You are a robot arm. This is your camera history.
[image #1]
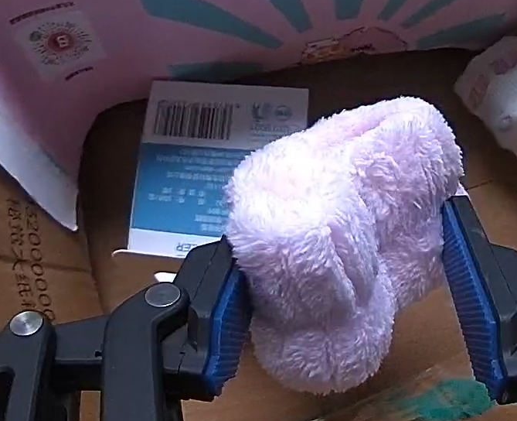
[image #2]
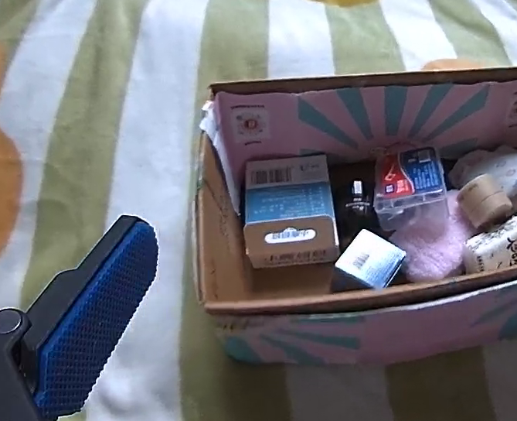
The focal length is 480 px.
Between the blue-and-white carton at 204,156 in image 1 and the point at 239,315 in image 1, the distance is 88 millimetres.
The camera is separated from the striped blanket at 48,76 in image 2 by 449 millimetres.
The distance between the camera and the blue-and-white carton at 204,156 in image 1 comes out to 175 millimetres.
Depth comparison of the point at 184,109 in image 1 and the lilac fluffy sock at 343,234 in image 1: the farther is the point at 184,109 in image 1.
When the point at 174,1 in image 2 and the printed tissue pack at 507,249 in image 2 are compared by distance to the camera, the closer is the printed tissue pack at 507,249 in image 2.
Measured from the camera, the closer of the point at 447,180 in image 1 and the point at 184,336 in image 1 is the point at 184,336 in image 1.
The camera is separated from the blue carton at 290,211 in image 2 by 362 millimetres.
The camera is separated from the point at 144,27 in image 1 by 157 millimetres.
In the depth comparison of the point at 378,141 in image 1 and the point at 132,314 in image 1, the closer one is the point at 132,314 in image 1.
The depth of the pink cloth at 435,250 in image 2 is 337 millimetres.
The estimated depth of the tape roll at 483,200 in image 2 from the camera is 331 millimetres.
